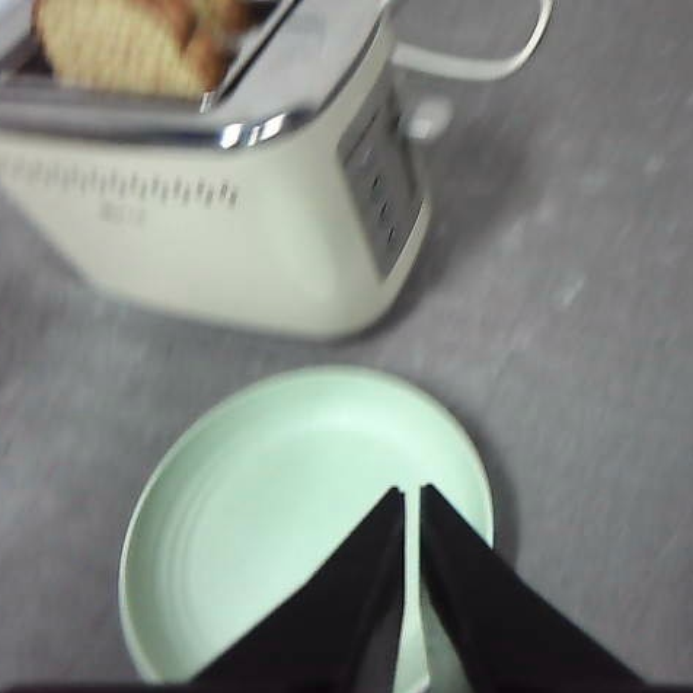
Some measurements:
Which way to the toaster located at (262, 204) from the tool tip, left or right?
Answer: left
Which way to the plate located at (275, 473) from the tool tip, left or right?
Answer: left
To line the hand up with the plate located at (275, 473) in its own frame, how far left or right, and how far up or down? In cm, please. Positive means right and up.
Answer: (-8.0, -14.0)
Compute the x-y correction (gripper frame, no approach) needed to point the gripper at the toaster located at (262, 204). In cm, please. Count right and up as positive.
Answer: (-7.3, 2.0)
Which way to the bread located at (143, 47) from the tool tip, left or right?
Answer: left
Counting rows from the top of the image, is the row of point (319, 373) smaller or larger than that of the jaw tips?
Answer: smaller
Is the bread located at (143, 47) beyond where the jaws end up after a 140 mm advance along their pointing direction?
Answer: yes
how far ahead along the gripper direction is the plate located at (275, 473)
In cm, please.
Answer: 23.3
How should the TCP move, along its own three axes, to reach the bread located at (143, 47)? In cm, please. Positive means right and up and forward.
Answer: (-13.1, 9.2, 25.2)
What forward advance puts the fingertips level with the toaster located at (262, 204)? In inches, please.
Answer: 8.9
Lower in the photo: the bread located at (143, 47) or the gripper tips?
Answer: the gripper tips
